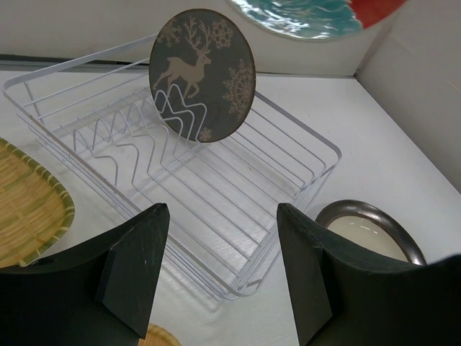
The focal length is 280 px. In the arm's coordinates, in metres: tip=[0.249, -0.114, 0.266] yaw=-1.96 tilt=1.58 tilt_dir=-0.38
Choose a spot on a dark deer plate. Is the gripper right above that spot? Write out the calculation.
Dark deer plate: pixel (200, 54)
Where the gripper would land: (170, 322)
Gap right in the picture ≈ -0.018 m, after correcting for the viewing angle (in raw pixels, the point is right of the landing spot)
Gap up in the picture ≈ 0.361 m
Picture right, in the arm's axes = (cos(yaw), sin(yaw)) = (cos(-1.96), sin(-1.96)) = (-0.379, -0.925)
Picture up, in the arm's axes = (-sin(yaw), cos(yaw)) = (0.925, -0.379)
Move = gap right × picture right + gap up × picture up = -0.018 × (-0.379, -0.925) + 0.361 × (0.925, -0.379) = (0.341, -0.120) m
New position = tip + move = (0.249, -0.114) + (0.341, -0.120) = (0.590, -0.234) m
Distance to move = √(0.341² + (-0.120)²) = 0.361 m
Lined up (within 0.02 m)? 0.361 ≥ 0.02, so no
